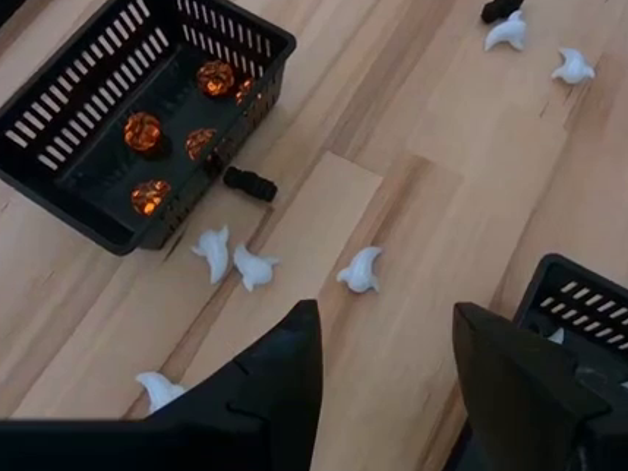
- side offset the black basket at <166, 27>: Left 5 inches
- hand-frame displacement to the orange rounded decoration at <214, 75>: Left 4 inches, up 2 inches and forward 9 inches
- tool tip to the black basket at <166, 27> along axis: 10 inches
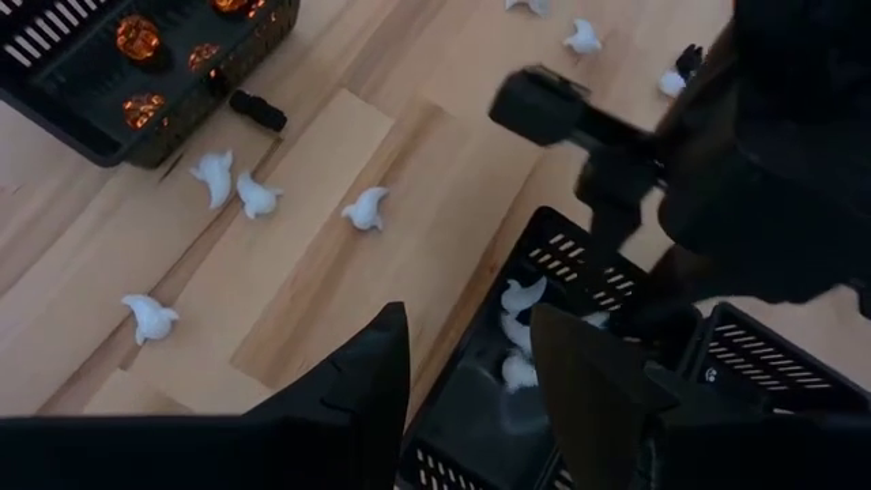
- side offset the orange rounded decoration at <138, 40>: Left 7 inches
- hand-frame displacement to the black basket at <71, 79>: Left 9 inches, up 2 inches and forward 7 inches
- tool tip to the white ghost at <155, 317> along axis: 4 inches
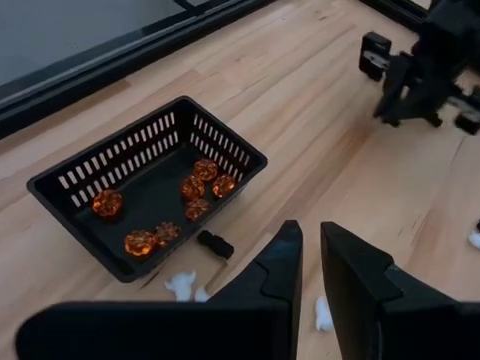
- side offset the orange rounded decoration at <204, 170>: Left 4 inches
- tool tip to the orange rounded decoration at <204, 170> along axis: 9 inches
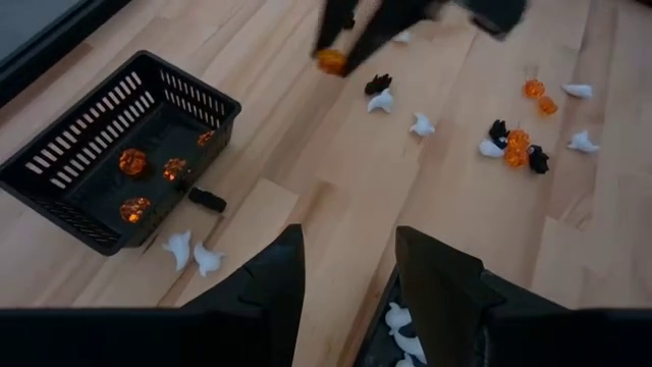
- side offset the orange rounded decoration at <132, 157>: Left 7 inches
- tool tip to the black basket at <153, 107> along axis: 9 inches
